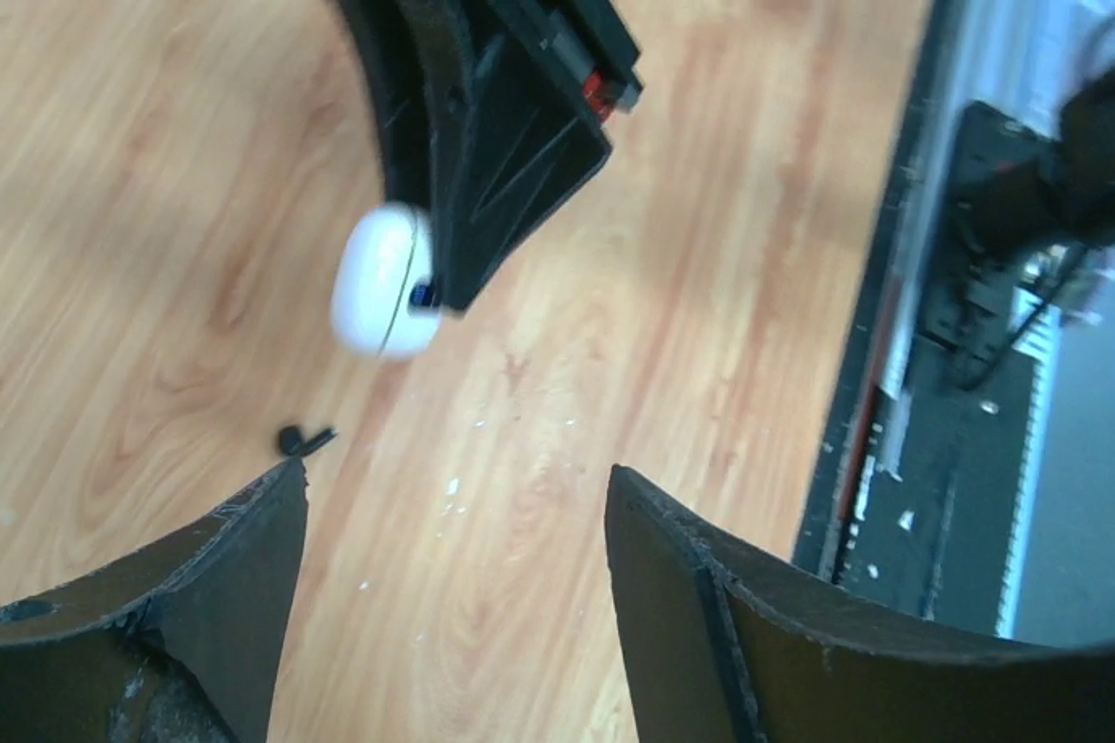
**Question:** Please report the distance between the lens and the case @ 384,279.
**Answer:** roughly 23.5 cm

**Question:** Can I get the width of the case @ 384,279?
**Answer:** roughly 3.3 cm

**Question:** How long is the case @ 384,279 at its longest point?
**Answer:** roughly 5.3 cm

